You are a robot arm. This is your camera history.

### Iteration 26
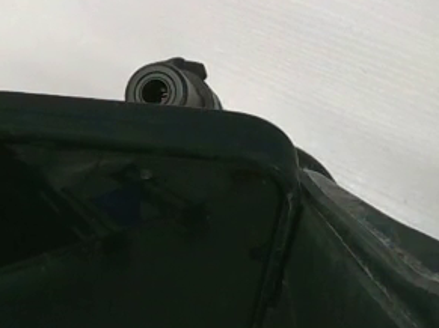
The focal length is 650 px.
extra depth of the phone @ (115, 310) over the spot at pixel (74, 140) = 26 mm
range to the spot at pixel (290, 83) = 454 mm
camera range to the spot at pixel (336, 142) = 440 mm

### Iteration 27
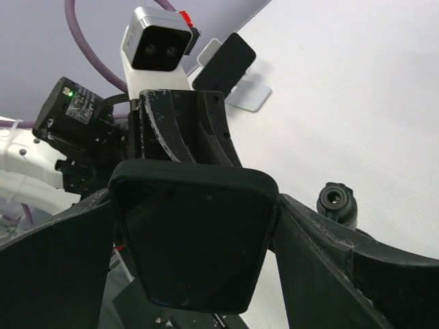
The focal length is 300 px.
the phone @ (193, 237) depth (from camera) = 130 mm

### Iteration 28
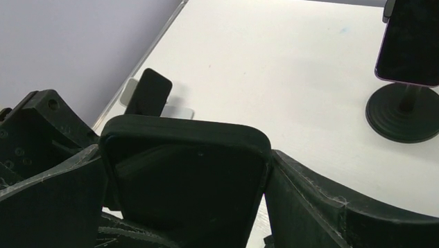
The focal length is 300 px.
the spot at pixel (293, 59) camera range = 652 mm
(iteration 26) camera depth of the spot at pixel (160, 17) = 484 mm

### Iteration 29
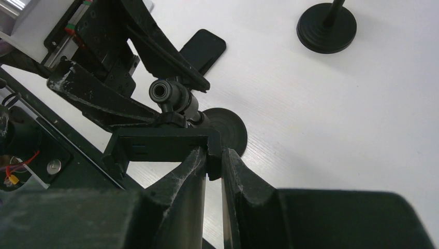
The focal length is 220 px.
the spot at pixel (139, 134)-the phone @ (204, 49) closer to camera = the spot at pixel (139, 134)
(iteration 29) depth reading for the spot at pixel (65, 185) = 424 mm

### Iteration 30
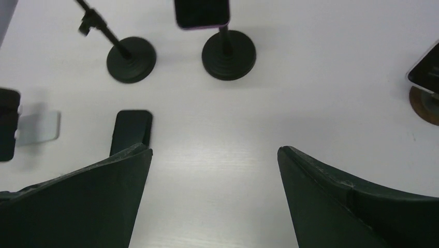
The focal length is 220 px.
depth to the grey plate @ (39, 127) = 476 mm

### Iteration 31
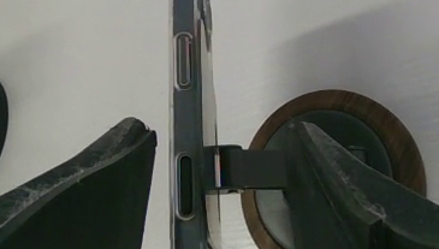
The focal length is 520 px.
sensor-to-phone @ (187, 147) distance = 158 mm
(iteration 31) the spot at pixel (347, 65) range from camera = 265 mm
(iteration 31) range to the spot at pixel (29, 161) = 397 mm
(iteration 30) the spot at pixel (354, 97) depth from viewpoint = 401 mm
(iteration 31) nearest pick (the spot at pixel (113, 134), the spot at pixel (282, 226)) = the spot at pixel (113, 134)
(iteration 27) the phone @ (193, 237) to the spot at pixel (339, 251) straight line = 67 mm
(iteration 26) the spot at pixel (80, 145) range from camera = 115 mm
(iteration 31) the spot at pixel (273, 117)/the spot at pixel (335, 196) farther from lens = the spot at pixel (273, 117)
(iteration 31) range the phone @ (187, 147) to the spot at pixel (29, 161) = 275 mm
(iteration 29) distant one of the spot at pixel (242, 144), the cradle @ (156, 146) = the spot at pixel (242, 144)
